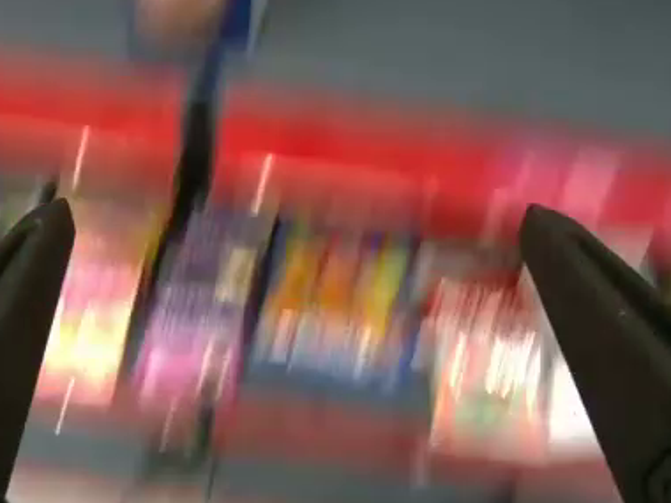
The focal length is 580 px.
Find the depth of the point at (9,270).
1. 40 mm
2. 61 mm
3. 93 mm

3.

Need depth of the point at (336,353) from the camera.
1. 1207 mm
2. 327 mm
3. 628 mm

3.

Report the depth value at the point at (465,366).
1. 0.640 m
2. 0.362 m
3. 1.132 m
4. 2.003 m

1.

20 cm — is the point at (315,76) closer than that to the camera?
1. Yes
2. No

2.

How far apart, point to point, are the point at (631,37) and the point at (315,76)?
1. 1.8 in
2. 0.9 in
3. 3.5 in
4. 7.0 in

4.

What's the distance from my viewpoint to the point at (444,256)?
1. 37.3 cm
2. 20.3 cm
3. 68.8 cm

3.

